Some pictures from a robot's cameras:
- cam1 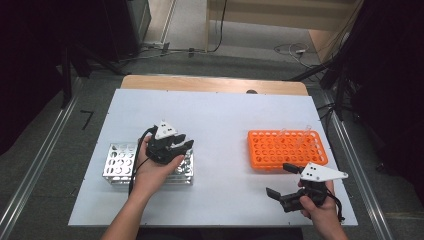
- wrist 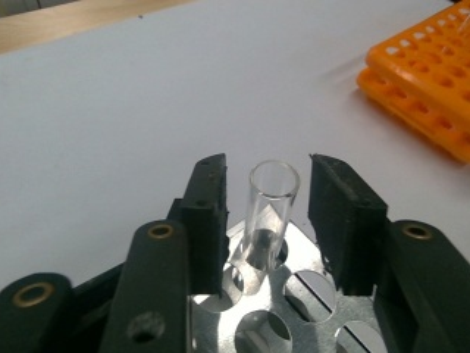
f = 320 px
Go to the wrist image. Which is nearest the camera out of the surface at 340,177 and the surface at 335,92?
surface at 340,177
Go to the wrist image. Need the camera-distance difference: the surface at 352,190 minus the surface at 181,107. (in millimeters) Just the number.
-189
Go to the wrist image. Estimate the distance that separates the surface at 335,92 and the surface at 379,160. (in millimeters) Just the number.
85
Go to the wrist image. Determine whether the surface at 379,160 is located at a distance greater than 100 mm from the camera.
yes
